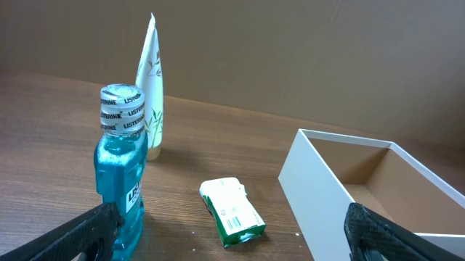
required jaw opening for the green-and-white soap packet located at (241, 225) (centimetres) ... 5
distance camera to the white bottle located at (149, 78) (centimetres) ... 32
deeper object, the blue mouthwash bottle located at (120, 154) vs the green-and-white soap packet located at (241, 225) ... green-and-white soap packet
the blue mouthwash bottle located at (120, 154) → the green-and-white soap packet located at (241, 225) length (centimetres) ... 16
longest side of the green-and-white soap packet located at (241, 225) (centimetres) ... 9
